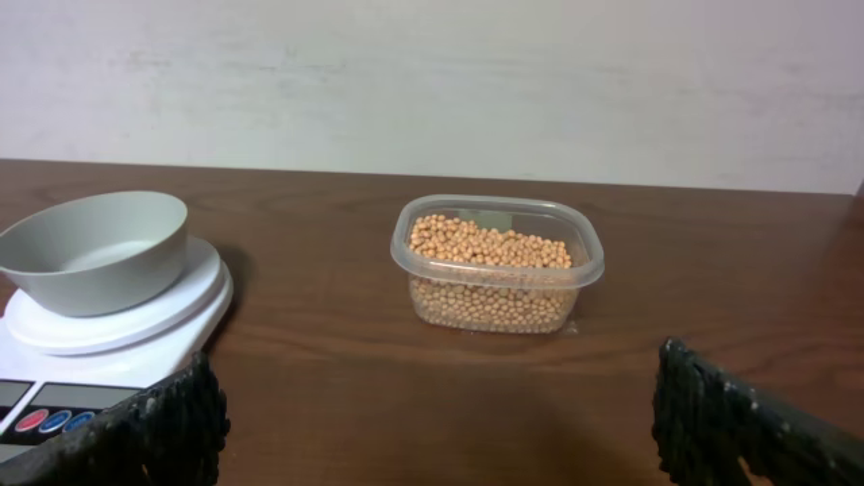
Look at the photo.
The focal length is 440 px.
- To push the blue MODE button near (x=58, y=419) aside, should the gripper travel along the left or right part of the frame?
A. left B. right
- A. left
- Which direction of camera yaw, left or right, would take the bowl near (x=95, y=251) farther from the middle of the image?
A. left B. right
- B. right
